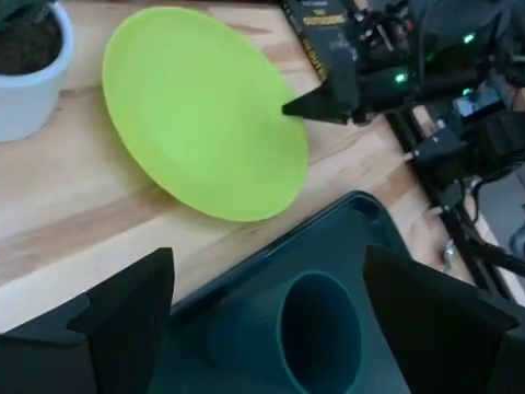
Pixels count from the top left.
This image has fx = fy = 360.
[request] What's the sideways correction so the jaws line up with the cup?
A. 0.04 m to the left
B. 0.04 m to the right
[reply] B.
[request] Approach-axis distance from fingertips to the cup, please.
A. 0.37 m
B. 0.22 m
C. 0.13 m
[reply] C.
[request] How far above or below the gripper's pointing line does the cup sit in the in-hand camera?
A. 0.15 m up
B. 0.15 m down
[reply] B.
